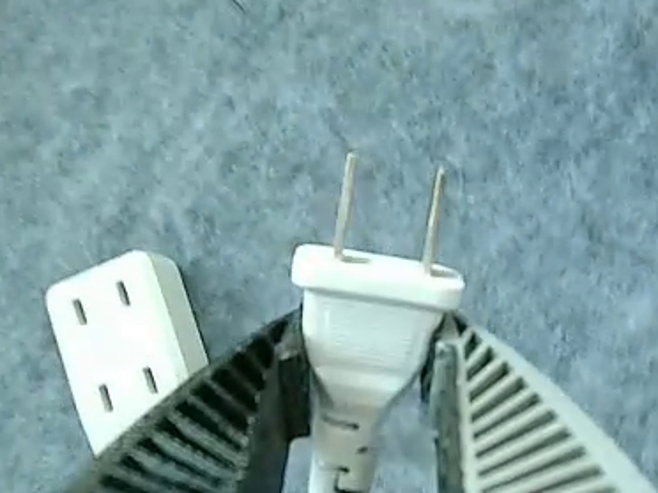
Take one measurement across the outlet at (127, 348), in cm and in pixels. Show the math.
Physical size ~ 3.3 cm
Endpoints: (64, 369), (197, 325)
Apparent size = sqrt((197 - 64)**2 + (369 - 325)**2) = 140 px
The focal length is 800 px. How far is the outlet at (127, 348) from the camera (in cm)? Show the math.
Depth = focal length * physical size / apparent size = 800 * 3.3 / 140 = 18.9 cm
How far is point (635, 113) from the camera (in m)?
0.199
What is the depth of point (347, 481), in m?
0.131
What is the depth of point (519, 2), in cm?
21.0
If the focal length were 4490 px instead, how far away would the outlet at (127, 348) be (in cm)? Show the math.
Depth = focal length * physical size / apparent size = 4490 * 3.3 / 140 = 105.8 cm
